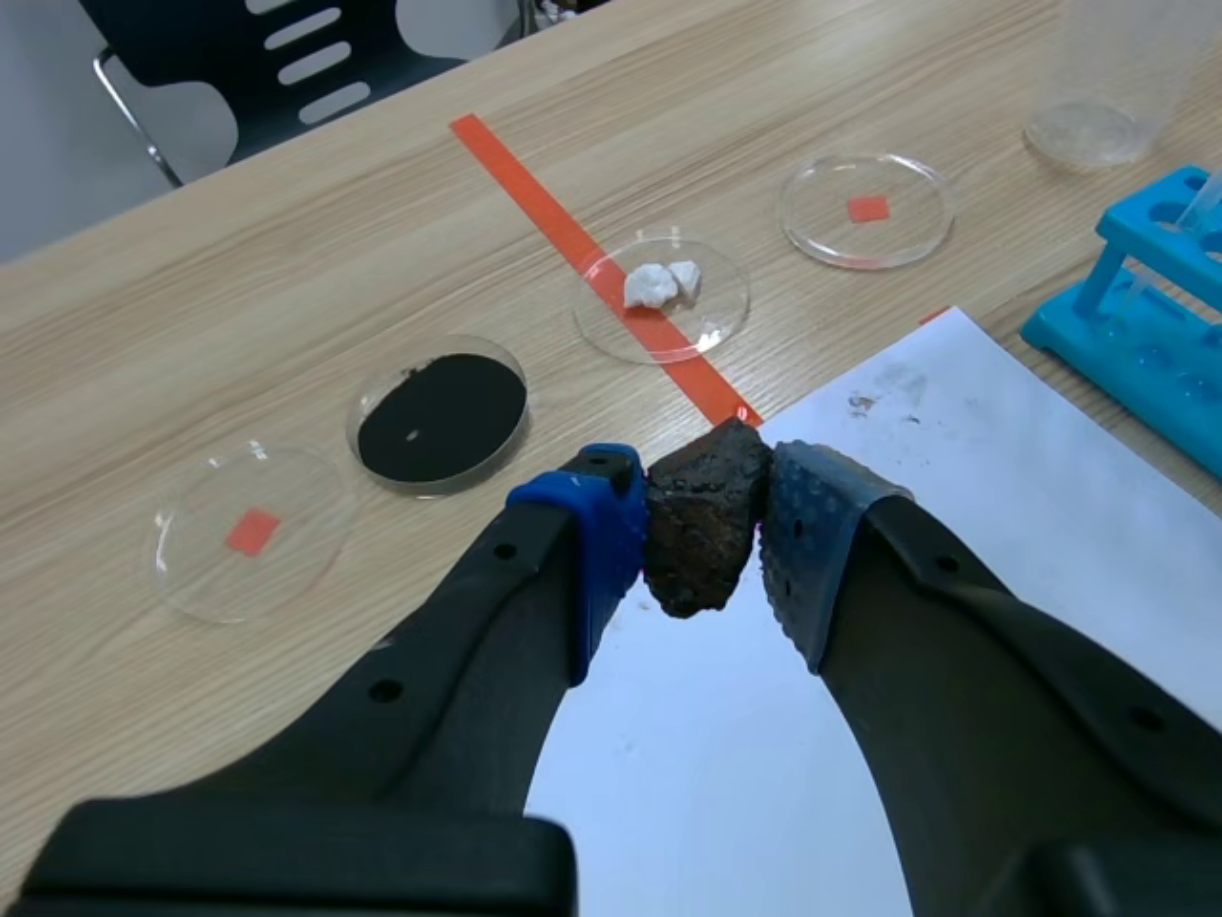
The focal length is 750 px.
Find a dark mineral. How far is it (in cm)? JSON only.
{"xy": [707, 495], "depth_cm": 14.0}
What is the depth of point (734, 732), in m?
0.269
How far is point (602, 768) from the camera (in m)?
0.267
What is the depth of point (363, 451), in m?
0.357
